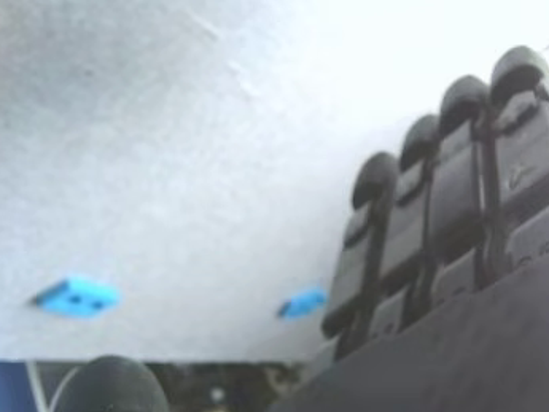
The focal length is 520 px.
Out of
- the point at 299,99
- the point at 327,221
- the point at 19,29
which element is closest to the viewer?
the point at 19,29

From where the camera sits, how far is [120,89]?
24.2 centimetres

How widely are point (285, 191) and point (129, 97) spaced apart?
0.135m

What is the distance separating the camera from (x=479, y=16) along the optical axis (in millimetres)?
283

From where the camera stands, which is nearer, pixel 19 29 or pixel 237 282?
pixel 19 29

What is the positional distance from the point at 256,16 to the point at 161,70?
0.152 feet

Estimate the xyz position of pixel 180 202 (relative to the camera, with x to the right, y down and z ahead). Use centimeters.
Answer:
(-5.4, -0.1, 32.6)

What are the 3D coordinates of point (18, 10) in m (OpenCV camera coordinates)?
(-0.083, -0.064, 0.199)

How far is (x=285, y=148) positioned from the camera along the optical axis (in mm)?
317

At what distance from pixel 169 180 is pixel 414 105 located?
0.507 feet

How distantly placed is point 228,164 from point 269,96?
0.053 m

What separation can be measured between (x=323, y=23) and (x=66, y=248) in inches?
7.53

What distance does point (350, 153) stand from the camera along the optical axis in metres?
0.348

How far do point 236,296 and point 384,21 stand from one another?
289mm

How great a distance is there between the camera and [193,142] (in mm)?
284

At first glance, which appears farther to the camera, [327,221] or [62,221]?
[327,221]

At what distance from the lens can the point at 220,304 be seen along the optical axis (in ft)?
1.564

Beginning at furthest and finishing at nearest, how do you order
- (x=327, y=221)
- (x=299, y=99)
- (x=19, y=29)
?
(x=327, y=221), (x=299, y=99), (x=19, y=29)

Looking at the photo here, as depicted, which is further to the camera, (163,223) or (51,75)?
(163,223)

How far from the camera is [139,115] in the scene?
0.844 ft

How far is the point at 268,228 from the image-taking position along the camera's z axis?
391 millimetres

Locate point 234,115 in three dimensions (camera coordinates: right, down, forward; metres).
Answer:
(-0.019, -0.046, 0.279)

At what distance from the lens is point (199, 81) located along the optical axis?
25.3 centimetres
